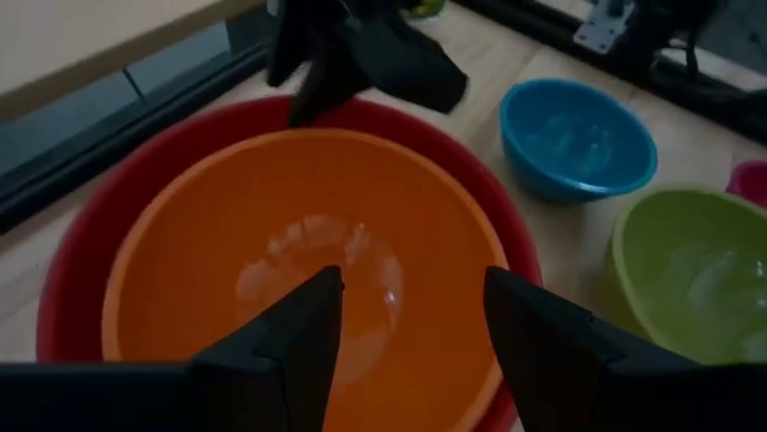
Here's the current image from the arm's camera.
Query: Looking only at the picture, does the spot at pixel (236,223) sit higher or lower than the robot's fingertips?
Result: higher
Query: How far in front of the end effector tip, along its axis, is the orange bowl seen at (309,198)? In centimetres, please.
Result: 18.2
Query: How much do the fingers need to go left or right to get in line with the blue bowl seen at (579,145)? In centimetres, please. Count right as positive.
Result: +19.4
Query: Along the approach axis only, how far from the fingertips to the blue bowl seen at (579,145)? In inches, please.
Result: 12.5
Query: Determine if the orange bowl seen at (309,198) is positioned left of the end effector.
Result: yes
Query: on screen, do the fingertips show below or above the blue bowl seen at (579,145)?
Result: below
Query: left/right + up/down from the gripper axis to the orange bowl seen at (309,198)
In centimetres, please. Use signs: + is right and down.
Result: [-6.8, +2.9]
